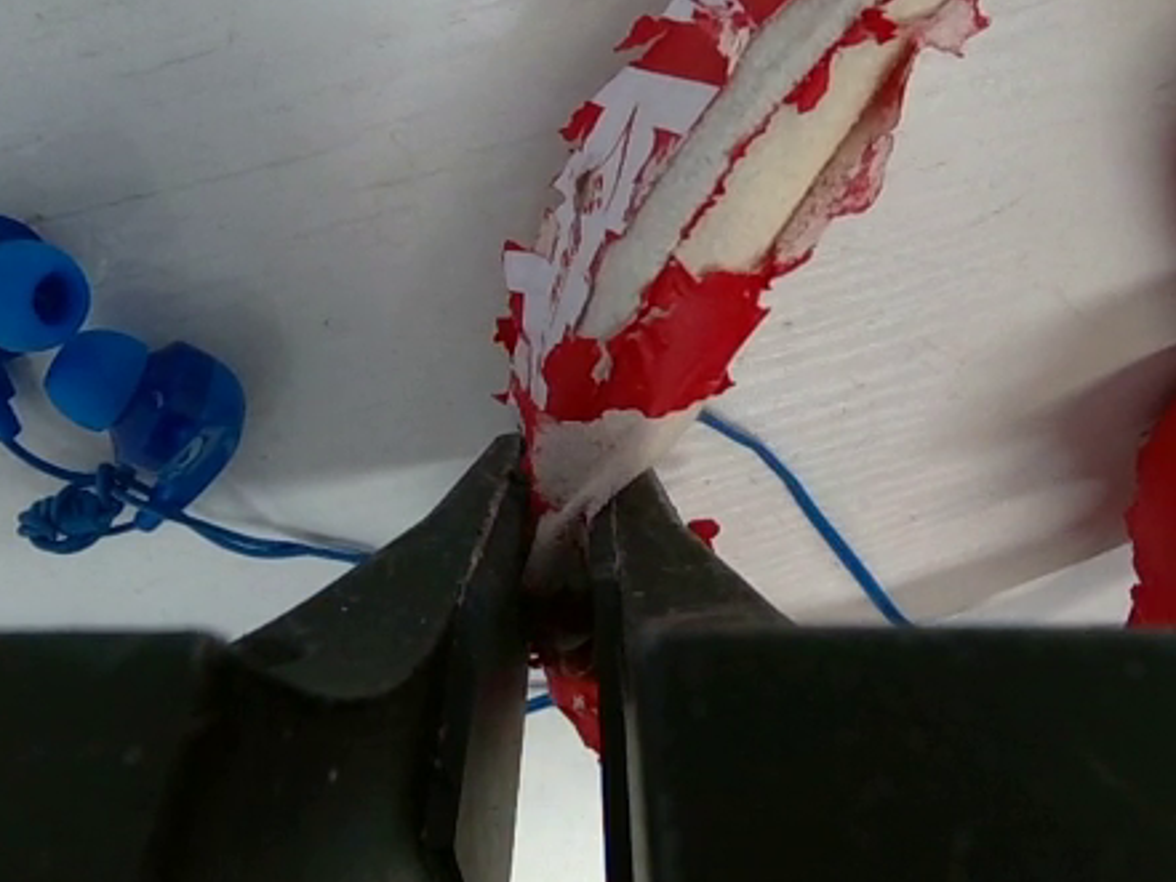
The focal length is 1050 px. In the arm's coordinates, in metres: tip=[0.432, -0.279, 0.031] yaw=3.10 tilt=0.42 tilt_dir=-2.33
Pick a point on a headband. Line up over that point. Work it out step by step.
Headband: pixel (708, 206)
Going straight down, the gripper lands at: (557, 432)
Error right in the image ≈ 0.010 m
Error up in the image ≈ 0.050 m
Image right, in the arm's axes = (cos(yaw), sin(yaw)) = (cos(3.10), sin(3.10)) = (-0.999, 0.042)
Image up, in the arm's axes = (-sin(yaw), cos(yaw)) = (-0.042, -0.999)
Move = error right · image right + error up · image up = 0.010 · (-0.999, 0.042) + 0.050 · (-0.042, -0.999) = (-0.012, -0.050) m
Target = tip + move = (0.432, -0.279) + (-0.012, -0.050) = (0.420, -0.329) m
Distance to move = √((-0.012)² + (-0.050)²) = 0.051 m
Lined up before moving (within 0.02 m)? 0.051 ≥ 0.02, so no
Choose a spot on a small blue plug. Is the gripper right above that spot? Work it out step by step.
Small blue plug: pixel (41, 337)
Going straight down, the gripper lands at: (557, 432)
Error right in the image ≈ -0.059 m
Error up in the image ≈ 0.038 m
Image right, in the arm's axes = (cos(yaw), sin(yaw)) = (cos(3.10), sin(3.10)) = (-0.999, 0.042)
Image up, in the arm's axes = (-sin(yaw), cos(yaw)) = (-0.042, -0.999)
Move = error right · image right + error up · image up = -0.059 · (-0.999, 0.042) + 0.038 · (-0.042, -0.999) = (0.057, -0.040) m
Target = tip + move = (0.432, -0.279) + (0.057, -0.040) = (0.489, -0.319) m
Distance to move = √(0.057² + (-0.040)²) = 0.070 m
Lined up (within 0.02 m)? 0.070 ≥ 0.02, so no
